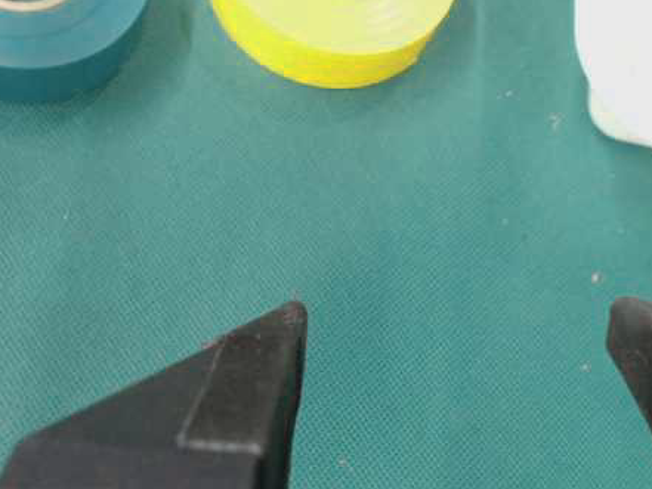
Depth reading at the spot at pixel (441, 86) in cm? No need to be exact.
Answer:
Approximately 30 centimetres.
Estimate the camera's range to the spot at pixel (61, 248). Measure in cm. No need to be exact.
Answer:
Approximately 25 centimetres.
Estimate how far from the lens the spot at pixel (293, 260) is. Measure in cm. No need to be exact.
Answer:
Approximately 27 centimetres.
distance from camera to the spot at pixel (559, 313) in cm? No need to be exact.
Answer:
Approximately 28 centimetres.
